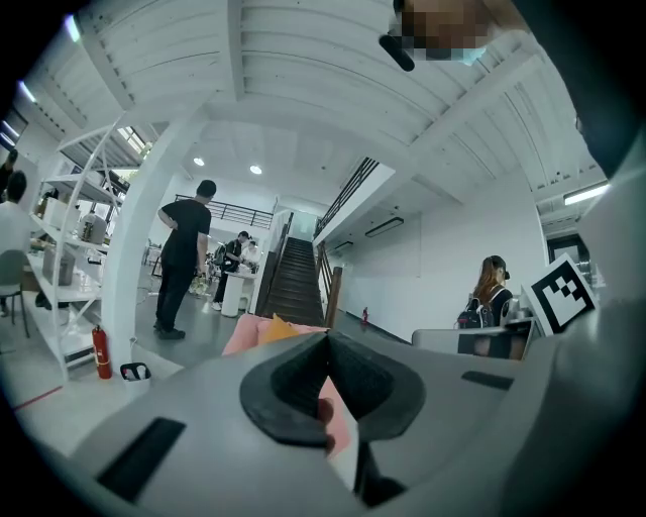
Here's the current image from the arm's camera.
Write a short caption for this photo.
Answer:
A gripper's view of people in a bright, open indoor space.
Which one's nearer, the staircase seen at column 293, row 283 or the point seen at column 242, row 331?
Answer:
That would be the point seen at column 242, row 331.
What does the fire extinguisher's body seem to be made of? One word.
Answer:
Metal
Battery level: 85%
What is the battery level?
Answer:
85%
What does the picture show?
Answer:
A fisheye view from a gripper shows a bright, white-walled indoor space with several people, a dark staircase, white shelves and a red fire extinguisher.
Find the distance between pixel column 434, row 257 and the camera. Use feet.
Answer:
It's about 7.8 ft away.
